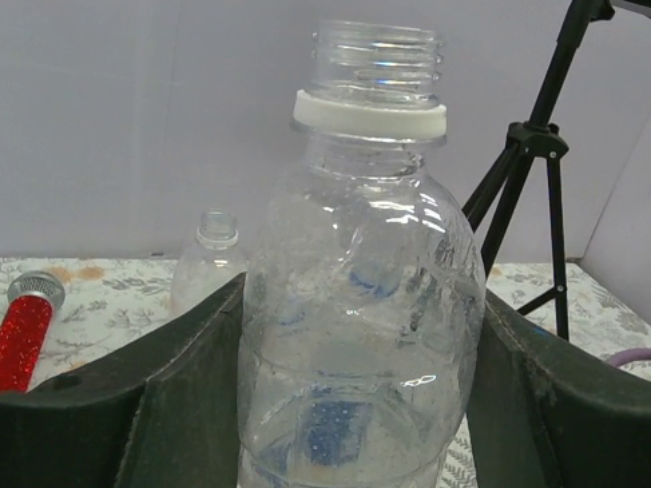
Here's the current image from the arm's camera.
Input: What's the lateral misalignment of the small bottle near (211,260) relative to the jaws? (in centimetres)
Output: Left by 11.7 cm
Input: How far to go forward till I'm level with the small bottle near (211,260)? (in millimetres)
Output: 155 mm
